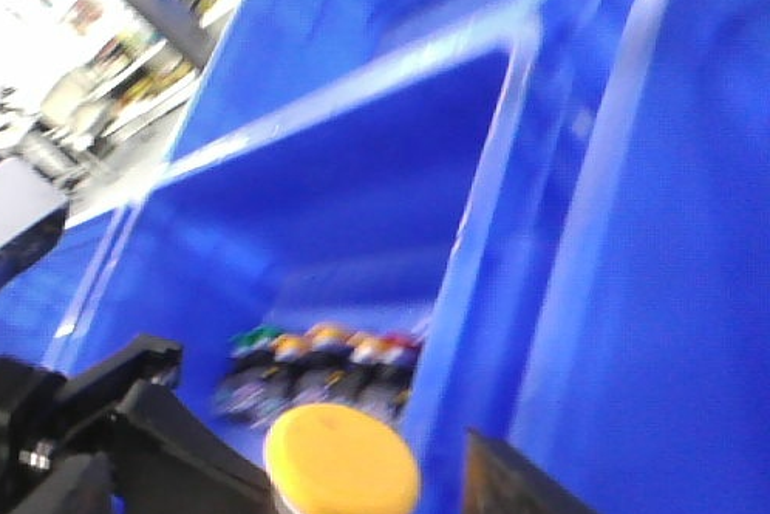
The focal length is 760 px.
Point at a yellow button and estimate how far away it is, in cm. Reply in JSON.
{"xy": [342, 466], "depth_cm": 16.6}
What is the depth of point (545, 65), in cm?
28.8
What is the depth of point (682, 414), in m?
0.226
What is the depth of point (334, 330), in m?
0.559
